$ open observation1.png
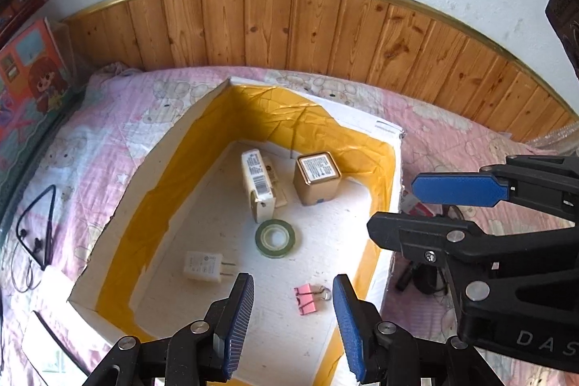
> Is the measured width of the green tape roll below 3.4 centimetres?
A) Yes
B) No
B) No
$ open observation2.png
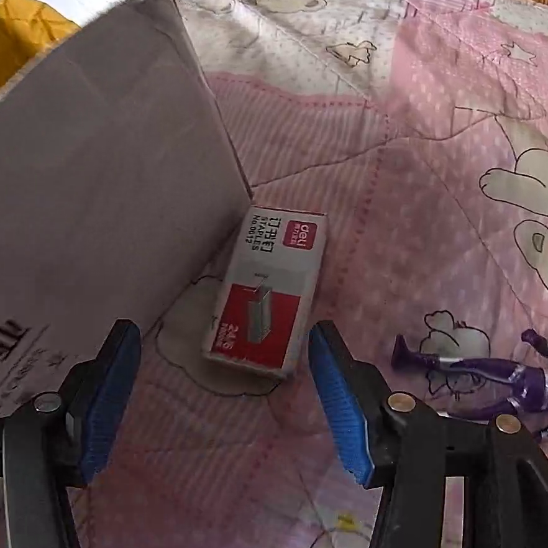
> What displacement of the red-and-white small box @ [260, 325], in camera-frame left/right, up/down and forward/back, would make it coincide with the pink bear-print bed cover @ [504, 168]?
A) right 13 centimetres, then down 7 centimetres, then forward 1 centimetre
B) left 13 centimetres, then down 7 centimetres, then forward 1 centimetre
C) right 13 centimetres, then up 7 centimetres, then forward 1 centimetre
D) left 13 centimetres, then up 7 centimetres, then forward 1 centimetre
C) right 13 centimetres, then up 7 centimetres, then forward 1 centimetre
